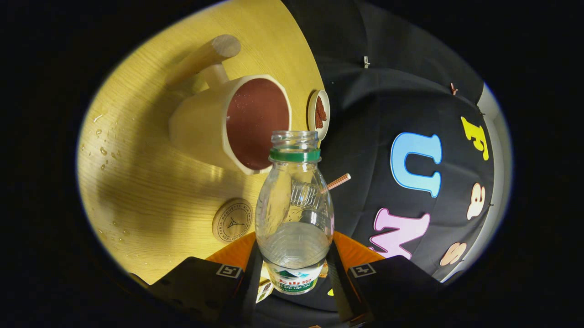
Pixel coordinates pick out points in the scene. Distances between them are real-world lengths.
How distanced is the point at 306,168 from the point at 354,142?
0.622 meters

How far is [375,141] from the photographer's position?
59.9cm

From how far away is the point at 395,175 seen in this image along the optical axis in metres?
0.534

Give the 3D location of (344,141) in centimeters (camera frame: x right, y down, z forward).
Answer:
(22.4, -15.2, 65.6)

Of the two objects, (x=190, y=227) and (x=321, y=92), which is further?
(x=321, y=92)

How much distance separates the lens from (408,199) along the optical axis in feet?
1.600

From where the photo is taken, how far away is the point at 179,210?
5.44 inches

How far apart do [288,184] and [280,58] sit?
34.5 centimetres

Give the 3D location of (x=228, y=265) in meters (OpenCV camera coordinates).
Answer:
(-0.041, 0.066, 0.066)

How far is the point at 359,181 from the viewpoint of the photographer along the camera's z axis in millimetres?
589

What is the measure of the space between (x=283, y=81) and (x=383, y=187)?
0.568 metres

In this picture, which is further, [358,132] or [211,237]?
[358,132]

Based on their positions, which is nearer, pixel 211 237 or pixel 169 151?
pixel 169 151

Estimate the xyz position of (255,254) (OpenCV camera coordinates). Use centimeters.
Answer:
(-2.9, 7.1, 9.1)

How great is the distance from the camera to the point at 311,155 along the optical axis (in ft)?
0.293

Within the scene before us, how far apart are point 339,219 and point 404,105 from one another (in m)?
0.757

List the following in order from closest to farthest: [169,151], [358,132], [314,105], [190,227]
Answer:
[169,151]
[190,227]
[314,105]
[358,132]

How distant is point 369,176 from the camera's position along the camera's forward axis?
0.578 m

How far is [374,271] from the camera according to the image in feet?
0.183

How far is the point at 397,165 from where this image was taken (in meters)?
0.540

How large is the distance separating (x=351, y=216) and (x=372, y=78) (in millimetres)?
874

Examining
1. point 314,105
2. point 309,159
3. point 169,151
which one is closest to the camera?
point 309,159

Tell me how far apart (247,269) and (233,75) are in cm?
25.7
